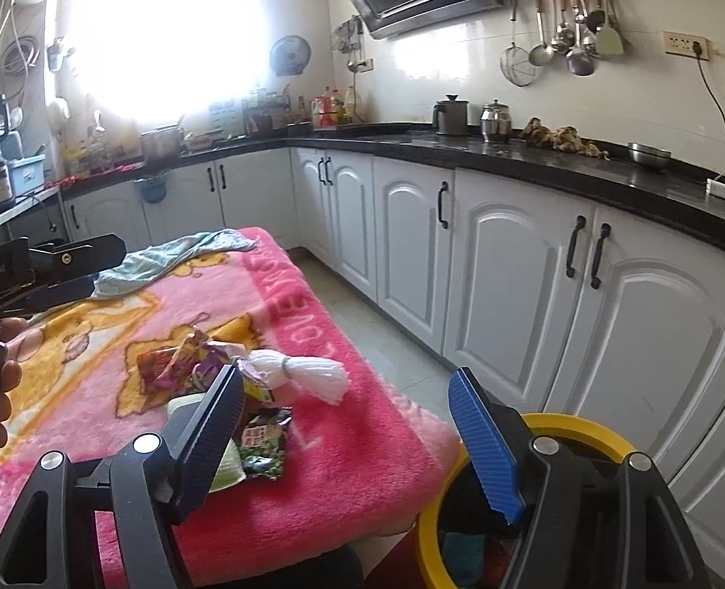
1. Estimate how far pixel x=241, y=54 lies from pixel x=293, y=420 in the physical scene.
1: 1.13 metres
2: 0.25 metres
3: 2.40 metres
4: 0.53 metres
3
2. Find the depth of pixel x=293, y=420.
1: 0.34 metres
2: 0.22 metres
1
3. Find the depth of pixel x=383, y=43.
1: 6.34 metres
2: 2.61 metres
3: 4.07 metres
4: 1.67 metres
4
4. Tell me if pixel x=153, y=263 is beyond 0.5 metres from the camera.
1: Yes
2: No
1
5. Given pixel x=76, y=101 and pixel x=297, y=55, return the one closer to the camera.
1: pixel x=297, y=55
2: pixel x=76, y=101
2
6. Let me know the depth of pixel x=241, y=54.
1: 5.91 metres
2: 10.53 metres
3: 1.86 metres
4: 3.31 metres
3
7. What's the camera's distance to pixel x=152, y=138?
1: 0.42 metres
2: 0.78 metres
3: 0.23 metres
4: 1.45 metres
4
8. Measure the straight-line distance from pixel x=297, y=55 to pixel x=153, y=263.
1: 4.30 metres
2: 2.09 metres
2
